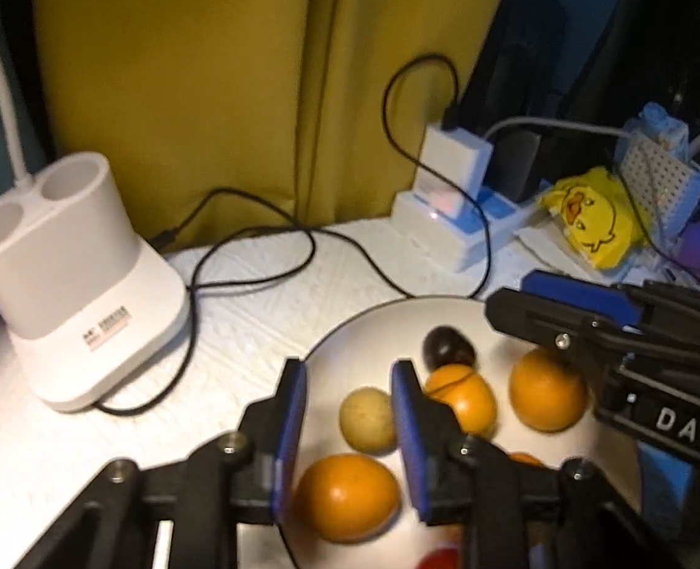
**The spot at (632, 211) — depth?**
~0.244 m

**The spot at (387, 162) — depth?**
~0.259 m

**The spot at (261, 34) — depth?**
~0.150 m

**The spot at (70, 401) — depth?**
~0.133 m

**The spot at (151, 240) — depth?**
~0.209 m

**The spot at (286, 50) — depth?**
~0.161 m

